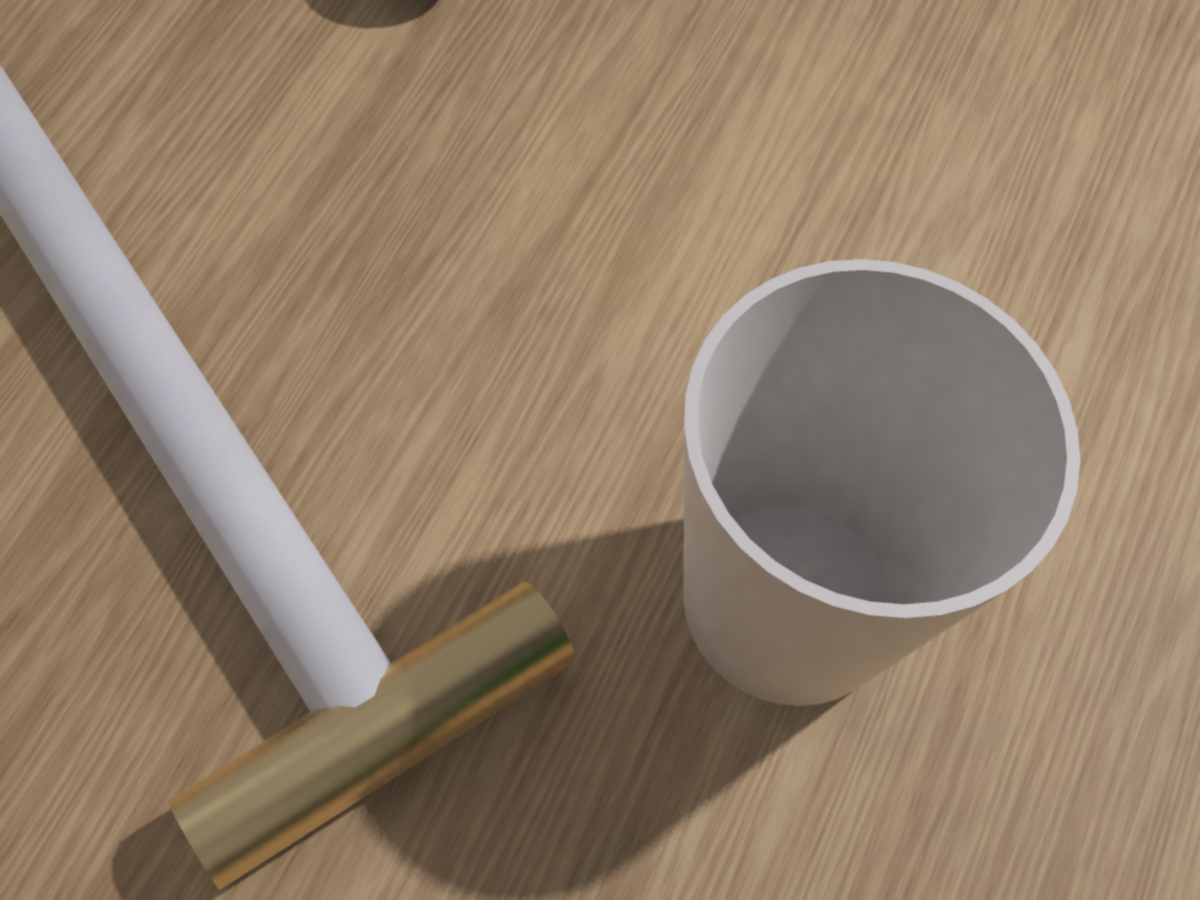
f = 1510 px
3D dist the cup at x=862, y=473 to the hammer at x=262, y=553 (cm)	16.9
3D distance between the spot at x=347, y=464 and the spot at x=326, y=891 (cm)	12.5
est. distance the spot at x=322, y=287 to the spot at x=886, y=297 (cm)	19.3
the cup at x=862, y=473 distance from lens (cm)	43.0
